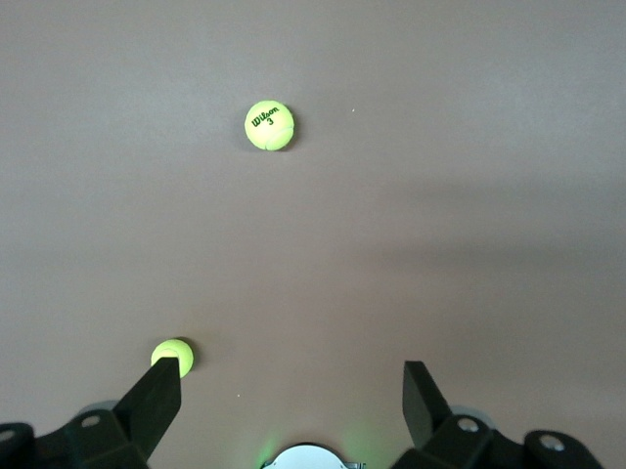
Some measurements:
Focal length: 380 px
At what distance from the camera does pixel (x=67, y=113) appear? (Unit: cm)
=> 58.1
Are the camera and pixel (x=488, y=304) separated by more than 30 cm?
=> Yes.
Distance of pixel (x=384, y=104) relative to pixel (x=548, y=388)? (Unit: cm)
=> 56.1
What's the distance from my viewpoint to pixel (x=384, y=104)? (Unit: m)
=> 0.557
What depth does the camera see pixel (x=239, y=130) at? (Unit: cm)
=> 57.6
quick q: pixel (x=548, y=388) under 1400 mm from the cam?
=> Yes.
